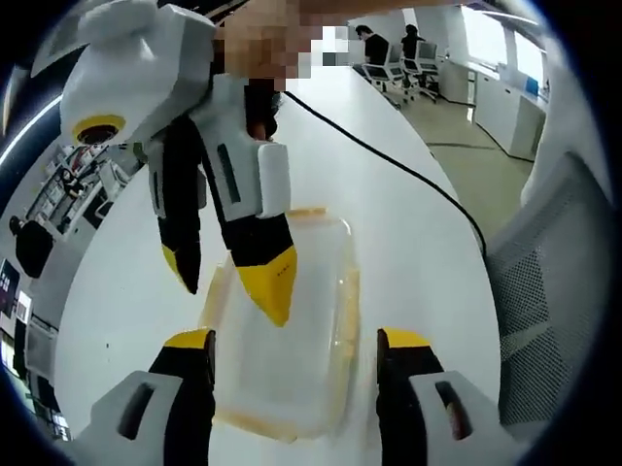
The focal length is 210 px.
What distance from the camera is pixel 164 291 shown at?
0.270 m

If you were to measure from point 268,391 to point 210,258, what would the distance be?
204mm

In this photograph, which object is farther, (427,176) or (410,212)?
(427,176)

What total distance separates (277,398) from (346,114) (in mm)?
609

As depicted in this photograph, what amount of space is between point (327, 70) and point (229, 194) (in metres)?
1.539

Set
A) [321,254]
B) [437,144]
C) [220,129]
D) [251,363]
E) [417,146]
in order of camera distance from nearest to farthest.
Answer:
1. [220,129]
2. [251,363]
3. [321,254]
4. [417,146]
5. [437,144]

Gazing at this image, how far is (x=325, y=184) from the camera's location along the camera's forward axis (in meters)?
0.318

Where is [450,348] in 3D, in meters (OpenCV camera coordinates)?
(0.139, 0.108, 0.139)

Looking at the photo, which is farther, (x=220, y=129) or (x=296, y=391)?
(x=296, y=391)

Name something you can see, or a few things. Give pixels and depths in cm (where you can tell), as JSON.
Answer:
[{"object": "clear container", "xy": [287, 359]}, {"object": "white table", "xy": [408, 252], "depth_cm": 21.4}]

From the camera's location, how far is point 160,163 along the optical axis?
10.7 centimetres

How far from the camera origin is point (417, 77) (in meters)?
2.298

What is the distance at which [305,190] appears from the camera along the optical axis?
320mm

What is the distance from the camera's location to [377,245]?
0.757 feet

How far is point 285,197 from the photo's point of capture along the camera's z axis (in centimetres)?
8.6

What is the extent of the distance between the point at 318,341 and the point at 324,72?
1.469m

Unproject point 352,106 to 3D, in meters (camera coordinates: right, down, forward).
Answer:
(0.139, -0.387, 0.517)

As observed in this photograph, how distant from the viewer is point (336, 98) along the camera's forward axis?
596 mm
